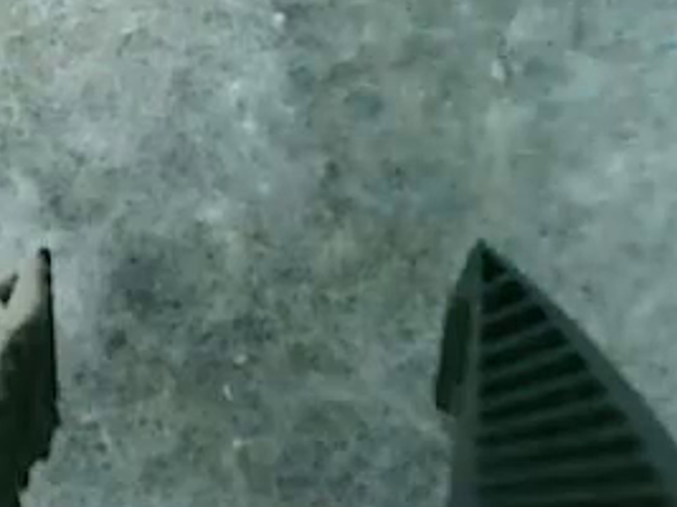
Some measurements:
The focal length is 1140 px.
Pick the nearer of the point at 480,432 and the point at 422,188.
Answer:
The point at 480,432.
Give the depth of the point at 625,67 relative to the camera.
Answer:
17.0 cm.
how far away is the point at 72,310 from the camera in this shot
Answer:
16.3 cm.
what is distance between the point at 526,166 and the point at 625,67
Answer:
2.0 cm.
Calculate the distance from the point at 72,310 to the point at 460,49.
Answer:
6.8 cm.
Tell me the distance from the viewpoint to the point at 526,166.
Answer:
16.8 cm.
